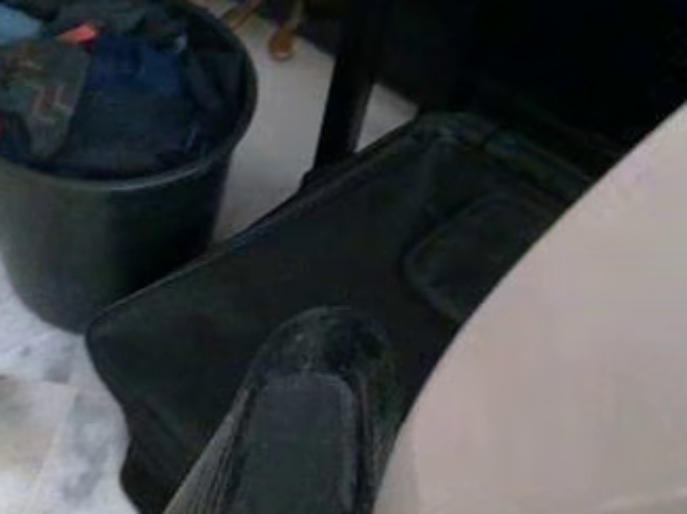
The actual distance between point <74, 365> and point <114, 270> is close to 14.3 cm.
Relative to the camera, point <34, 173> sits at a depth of 67.3 cm.
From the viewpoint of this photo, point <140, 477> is 75.7 cm away.
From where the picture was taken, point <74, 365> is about 86.8 cm away.
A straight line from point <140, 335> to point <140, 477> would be 19.9 cm long.
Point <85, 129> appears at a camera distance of 71.4 cm.
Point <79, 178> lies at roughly 70.6 cm from the camera.
